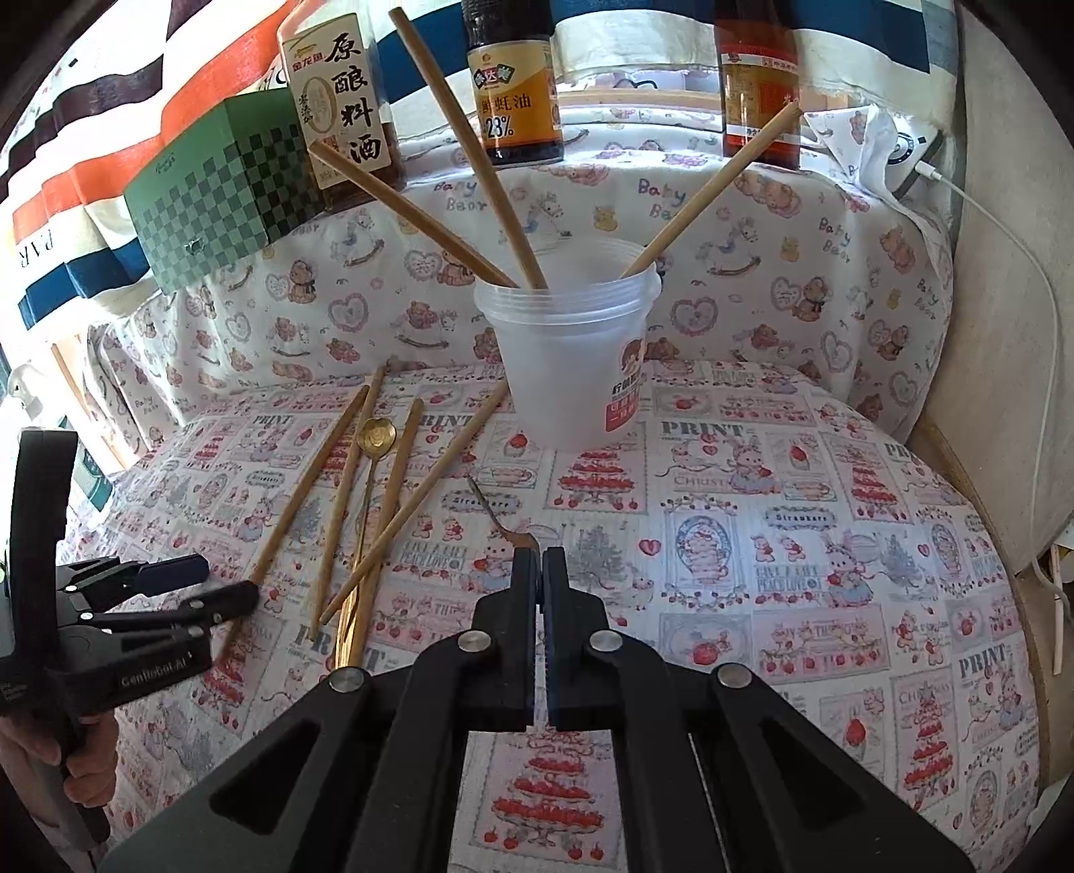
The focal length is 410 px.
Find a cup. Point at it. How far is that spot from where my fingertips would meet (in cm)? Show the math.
Where the fingertips would meet: at (541, 566), depth ≈ 12.9 cm
Cup: at (572, 340), depth ≈ 18.6 cm
Ahead = object depth − fingertip depth = 18.6 − 12.9 = 5.7 cm
Right of the fingertips ≈ 1.5 cm
Down from the fingertips ≈ -8.8 cm
Total distance = √(ahead² + right² + down²) = √(5.7² + 1.5² + (-8.8)²) = 10.6 cm
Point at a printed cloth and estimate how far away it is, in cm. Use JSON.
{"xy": [751, 522], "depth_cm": 19.0}
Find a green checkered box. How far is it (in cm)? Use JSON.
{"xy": [233, 186], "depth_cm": 19.0}
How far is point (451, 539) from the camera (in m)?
0.207
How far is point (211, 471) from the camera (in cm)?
27.6
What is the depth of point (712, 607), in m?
0.162
